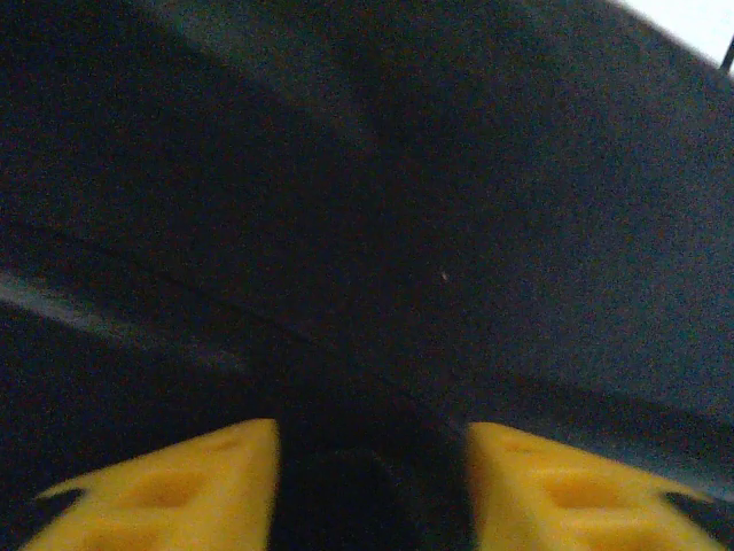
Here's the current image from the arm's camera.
**What is the depth value of the surface at column 234, row 255?
A. 5 centimeters B. 3 centimeters C. 7 centimeters D. 10 centimeters**
D. 10 centimeters

**Estimate the distance from the camera to the surface at column 590, row 79.
A. 24 centimeters B. 12 centimeters**
B. 12 centimeters

**How far does the surface at column 52, row 39 lie from the point of view of this shot?
A. 9 centimeters B. 2 centimeters C. 4 centimeters**
A. 9 centimeters

